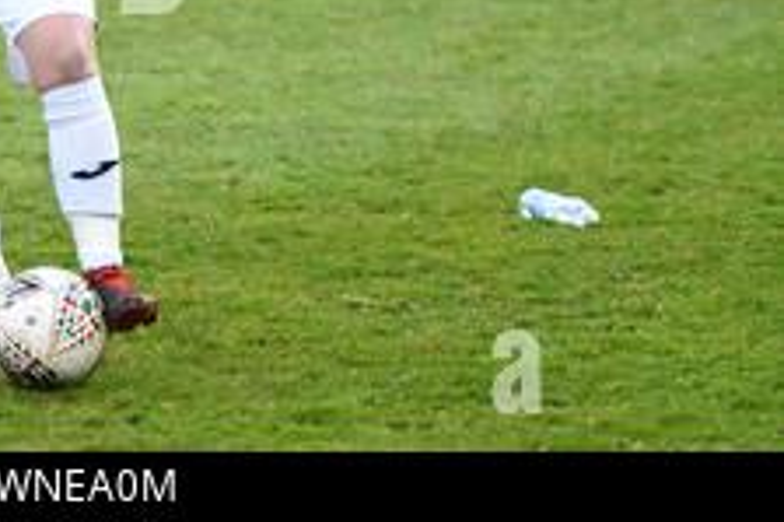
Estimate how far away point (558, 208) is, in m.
9.477
